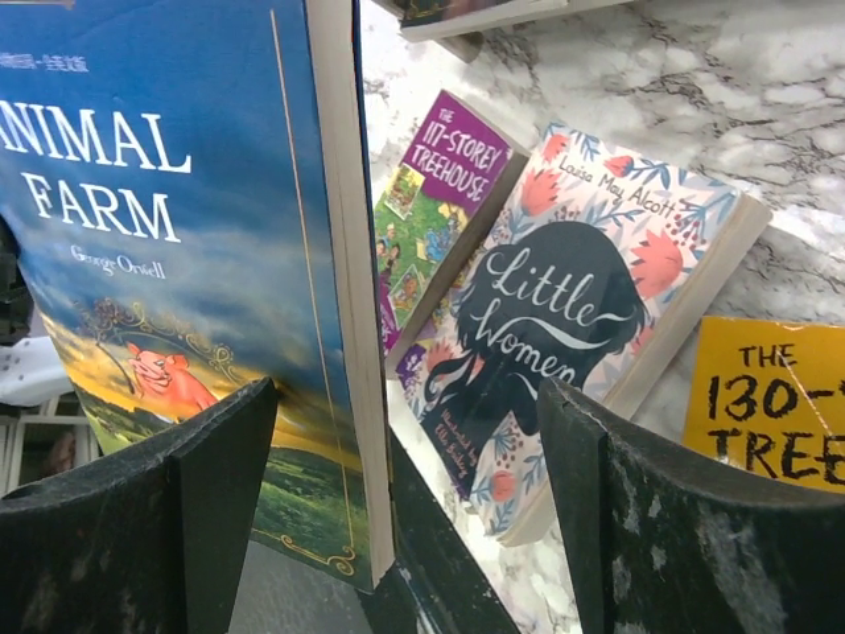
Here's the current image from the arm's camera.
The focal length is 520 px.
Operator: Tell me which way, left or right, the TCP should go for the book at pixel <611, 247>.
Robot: right
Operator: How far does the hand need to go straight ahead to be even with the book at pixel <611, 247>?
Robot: 0.103 metres
